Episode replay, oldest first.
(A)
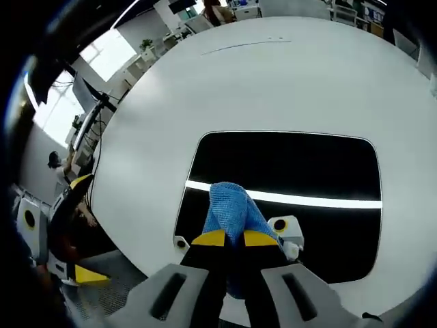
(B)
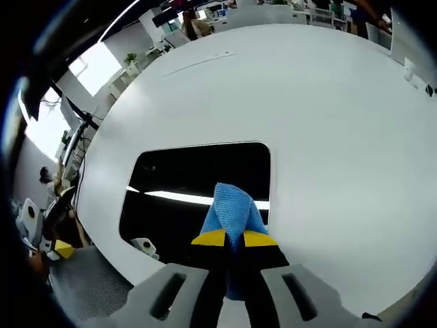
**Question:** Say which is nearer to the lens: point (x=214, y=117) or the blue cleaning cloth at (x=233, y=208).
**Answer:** The blue cleaning cloth at (x=233, y=208), by the look of it.

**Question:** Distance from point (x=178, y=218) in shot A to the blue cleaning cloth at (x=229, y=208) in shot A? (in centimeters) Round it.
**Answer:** Around 9 centimeters.

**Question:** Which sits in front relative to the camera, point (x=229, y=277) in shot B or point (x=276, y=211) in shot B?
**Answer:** Pretty sure it's point (x=229, y=277) in shot B.

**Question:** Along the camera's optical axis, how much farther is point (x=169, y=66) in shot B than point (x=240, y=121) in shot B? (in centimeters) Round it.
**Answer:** Just about 30 centimeters.

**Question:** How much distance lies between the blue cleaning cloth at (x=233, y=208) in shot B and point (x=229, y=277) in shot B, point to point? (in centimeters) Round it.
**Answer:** Estimated: 5 centimeters.

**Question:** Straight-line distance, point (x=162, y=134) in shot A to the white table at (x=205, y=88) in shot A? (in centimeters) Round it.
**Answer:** The distance is about 13 centimeters.

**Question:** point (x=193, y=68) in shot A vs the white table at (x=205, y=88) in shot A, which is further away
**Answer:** Point (x=193, y=68) in shot A, I'd say.

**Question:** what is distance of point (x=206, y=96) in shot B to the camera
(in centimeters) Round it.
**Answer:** Estimated at 26 centimeters.

